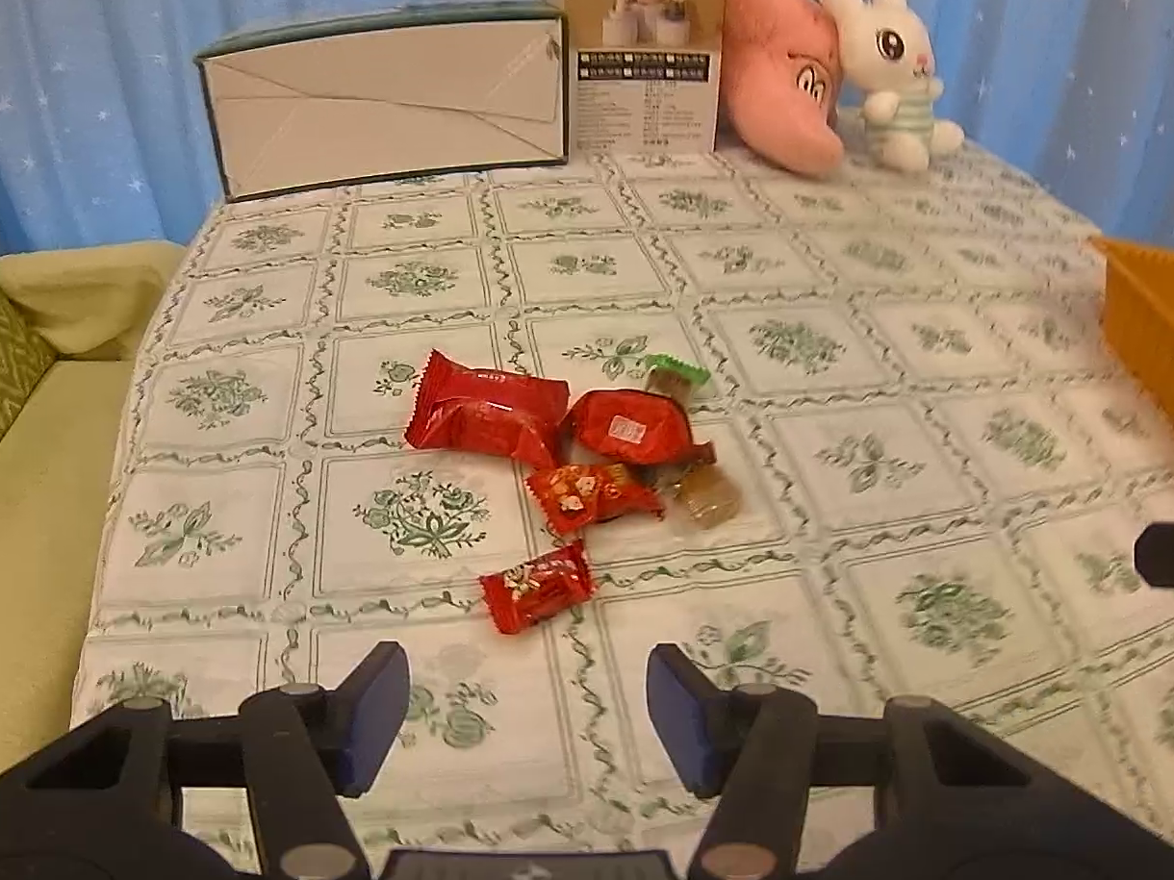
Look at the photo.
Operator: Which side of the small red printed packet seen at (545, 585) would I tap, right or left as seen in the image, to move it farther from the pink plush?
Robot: Right.
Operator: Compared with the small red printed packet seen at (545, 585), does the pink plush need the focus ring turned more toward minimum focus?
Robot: No.
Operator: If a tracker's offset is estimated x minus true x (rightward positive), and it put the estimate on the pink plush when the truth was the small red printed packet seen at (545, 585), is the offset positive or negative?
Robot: Positive.
